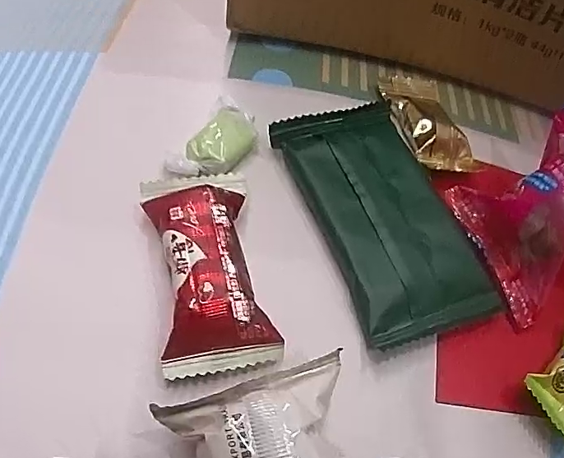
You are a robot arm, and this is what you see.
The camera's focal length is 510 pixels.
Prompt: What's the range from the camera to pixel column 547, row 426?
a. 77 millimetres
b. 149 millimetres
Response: b.

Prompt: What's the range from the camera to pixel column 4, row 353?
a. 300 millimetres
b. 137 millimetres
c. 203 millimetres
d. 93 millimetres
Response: b.

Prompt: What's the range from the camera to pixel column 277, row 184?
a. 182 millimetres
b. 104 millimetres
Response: a.

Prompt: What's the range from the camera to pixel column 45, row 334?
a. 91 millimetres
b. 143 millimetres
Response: b.

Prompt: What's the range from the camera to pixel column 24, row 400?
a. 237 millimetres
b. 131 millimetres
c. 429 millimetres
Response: b.

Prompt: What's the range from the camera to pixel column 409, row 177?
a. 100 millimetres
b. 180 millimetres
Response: b.

